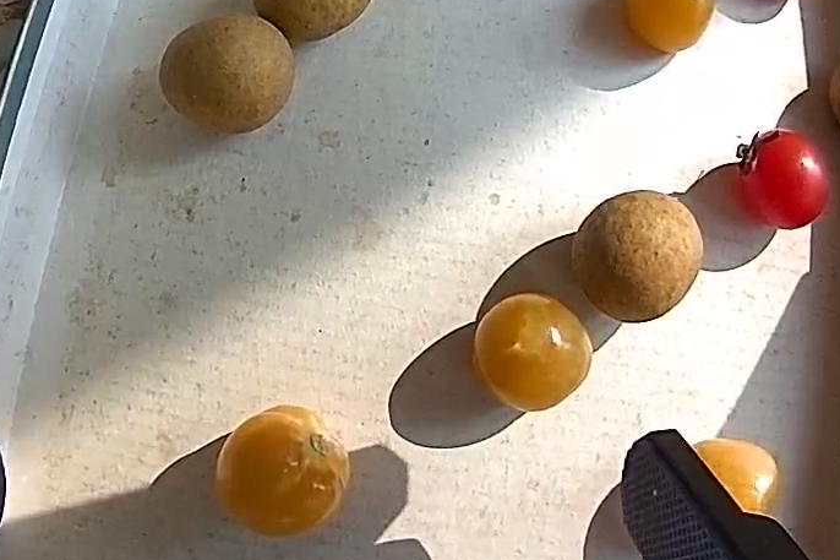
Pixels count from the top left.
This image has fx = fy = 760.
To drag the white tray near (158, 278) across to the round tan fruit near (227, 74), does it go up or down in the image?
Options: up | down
up
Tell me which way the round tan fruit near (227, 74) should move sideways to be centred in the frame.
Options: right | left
right
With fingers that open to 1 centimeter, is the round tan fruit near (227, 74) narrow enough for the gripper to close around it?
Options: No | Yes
No
